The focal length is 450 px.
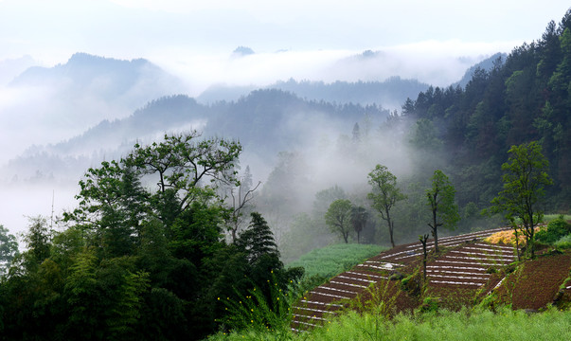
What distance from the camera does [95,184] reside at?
81.7ft

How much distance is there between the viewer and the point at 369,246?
137ft

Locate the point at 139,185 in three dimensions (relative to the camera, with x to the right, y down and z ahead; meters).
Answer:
(-7.75, 0.78, 23.92)

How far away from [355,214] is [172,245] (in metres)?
34.8

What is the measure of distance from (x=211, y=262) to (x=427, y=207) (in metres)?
48.1

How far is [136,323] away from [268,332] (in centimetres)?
617

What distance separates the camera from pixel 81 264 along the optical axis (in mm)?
13070

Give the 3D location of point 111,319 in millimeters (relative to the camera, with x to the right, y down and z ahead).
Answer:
(-4995, 4275, 12898)

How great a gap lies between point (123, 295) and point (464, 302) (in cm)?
1373

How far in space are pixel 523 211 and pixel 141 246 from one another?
57.5 feet

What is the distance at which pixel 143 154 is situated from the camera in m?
24.8

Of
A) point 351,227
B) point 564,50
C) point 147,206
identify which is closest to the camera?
point 147,206

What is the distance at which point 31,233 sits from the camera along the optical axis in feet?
49.8

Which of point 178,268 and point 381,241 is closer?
point 178,268

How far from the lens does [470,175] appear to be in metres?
67.5

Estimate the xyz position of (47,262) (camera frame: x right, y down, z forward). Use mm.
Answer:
(-6941, 2696, 13141)

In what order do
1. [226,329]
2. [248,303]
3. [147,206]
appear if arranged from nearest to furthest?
[248,303] → [226,329] → [147,206]

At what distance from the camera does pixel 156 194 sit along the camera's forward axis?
23422 mm

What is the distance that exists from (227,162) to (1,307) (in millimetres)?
16437

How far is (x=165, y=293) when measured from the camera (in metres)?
14.2

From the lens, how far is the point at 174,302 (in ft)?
47.3

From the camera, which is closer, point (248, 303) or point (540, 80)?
point (248, 303)

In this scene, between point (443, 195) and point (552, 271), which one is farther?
point (443, 195)
